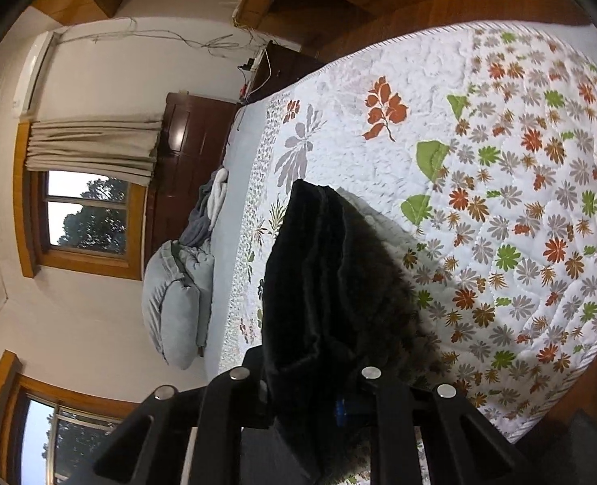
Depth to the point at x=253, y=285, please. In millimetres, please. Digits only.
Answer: 592
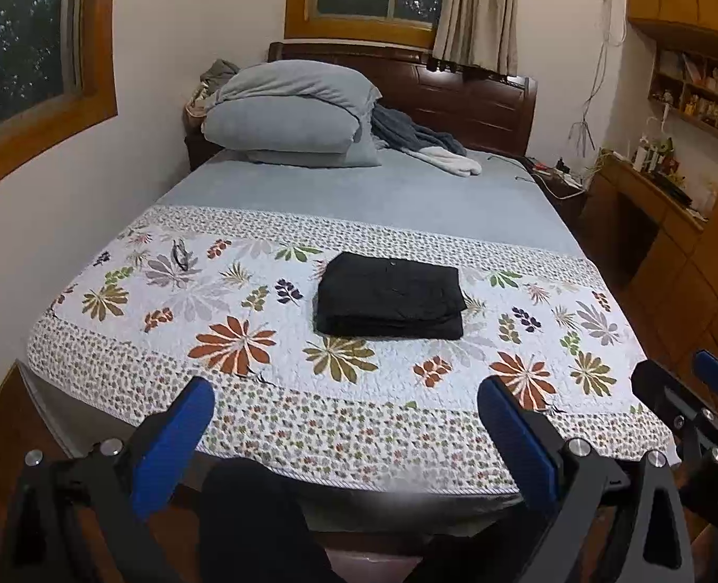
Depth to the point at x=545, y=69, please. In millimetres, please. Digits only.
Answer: 1576
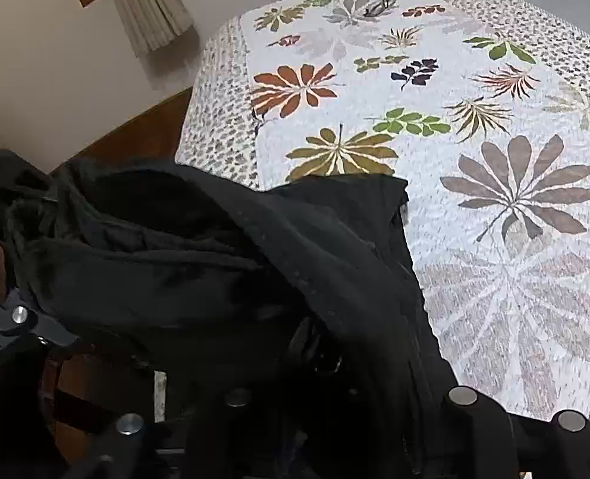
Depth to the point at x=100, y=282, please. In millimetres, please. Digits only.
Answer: 93
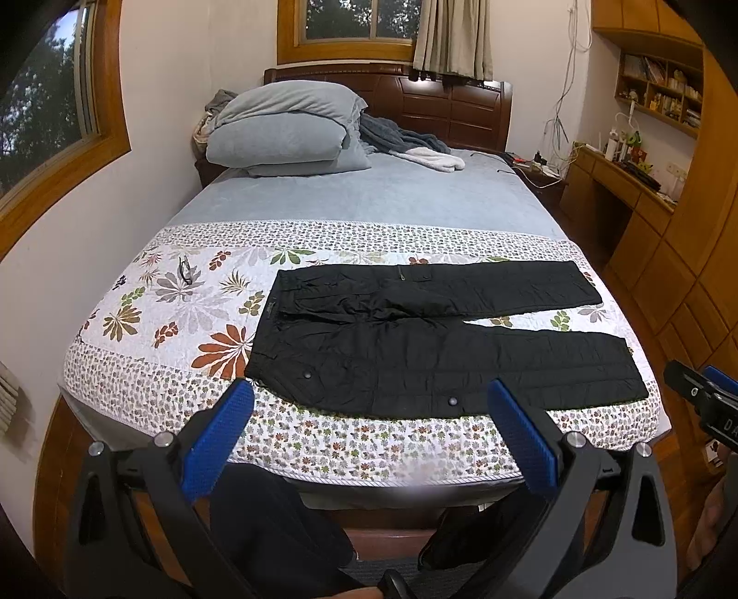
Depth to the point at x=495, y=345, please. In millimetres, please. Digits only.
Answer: 564
